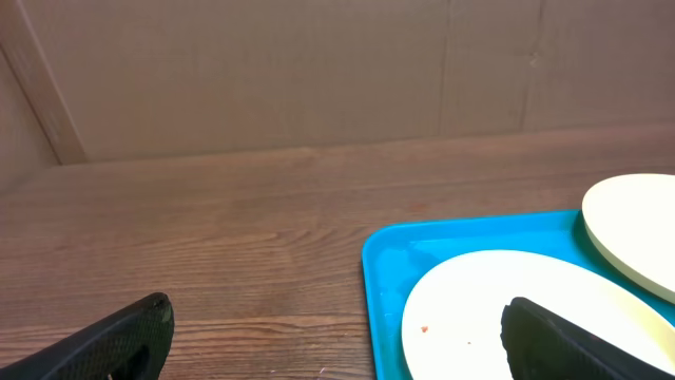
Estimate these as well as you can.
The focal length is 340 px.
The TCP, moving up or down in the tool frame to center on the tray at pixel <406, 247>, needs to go 137 millimetres down.
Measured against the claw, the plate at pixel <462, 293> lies right.
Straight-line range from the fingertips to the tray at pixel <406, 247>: 271 millimetres.
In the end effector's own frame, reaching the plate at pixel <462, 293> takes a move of 106 millimetres to the right, 136 millimetres down and 154 millimetres forward.
